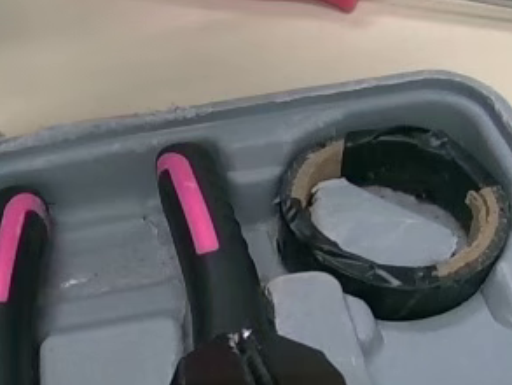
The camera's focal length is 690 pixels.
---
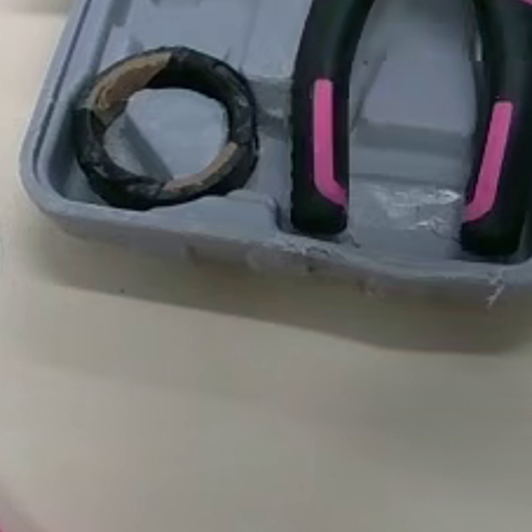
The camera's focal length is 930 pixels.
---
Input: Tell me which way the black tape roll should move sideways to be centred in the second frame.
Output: Right
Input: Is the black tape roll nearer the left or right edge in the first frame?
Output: Right
